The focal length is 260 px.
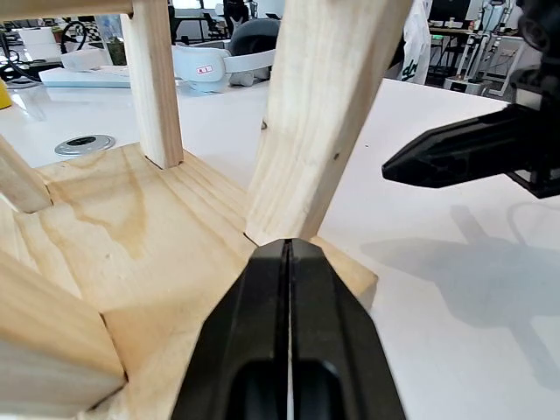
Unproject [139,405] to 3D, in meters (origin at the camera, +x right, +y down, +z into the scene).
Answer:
(-0.046, 0.055, 0.083)

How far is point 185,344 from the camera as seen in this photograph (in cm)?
9.7

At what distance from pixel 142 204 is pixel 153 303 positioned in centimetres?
8.1

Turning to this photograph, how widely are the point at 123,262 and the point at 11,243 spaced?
0.068 metres

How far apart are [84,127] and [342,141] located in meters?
0.412

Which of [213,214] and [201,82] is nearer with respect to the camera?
[213,214]

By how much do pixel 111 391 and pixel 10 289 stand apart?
0.141 ft

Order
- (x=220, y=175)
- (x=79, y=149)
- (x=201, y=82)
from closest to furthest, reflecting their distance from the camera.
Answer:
(x=220, y=175), (x=79, y=149), (x=201, y=82)

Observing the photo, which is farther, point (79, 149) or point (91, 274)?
point (79, 149)

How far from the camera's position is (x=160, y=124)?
198 millimetres

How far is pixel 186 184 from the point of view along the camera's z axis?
0.189 metres

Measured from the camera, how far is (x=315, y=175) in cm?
11.1

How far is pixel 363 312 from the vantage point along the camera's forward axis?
6.3 centimetres

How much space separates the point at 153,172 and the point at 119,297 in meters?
0.117

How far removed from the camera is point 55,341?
0.071 m

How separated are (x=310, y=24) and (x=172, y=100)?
5.66 inches

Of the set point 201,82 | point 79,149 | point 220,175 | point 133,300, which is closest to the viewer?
point 133,300

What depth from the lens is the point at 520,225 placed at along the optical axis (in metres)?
0.203

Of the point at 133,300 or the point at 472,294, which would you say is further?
the point at 472,294

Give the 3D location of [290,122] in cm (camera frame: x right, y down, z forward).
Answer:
(0.2, -4.5, 11.1)

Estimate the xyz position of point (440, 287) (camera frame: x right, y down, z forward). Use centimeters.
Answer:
(9.1, 3.4, 15.7)

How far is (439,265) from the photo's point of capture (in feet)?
0.560

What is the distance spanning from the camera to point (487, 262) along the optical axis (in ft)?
0.569
